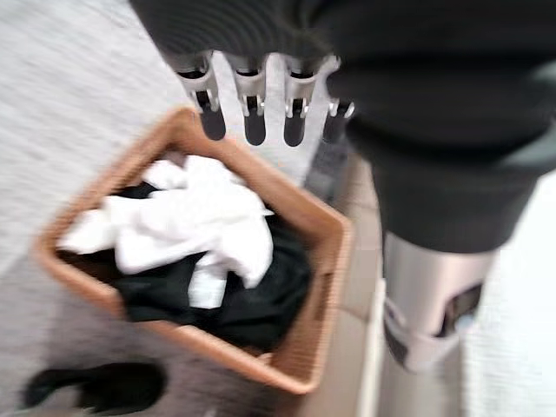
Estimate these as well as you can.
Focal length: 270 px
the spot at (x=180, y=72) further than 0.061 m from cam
Yes.
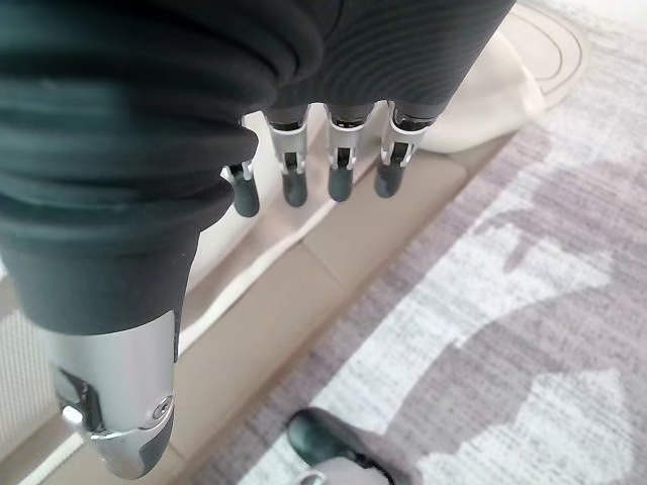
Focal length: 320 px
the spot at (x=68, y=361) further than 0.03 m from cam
Yes.
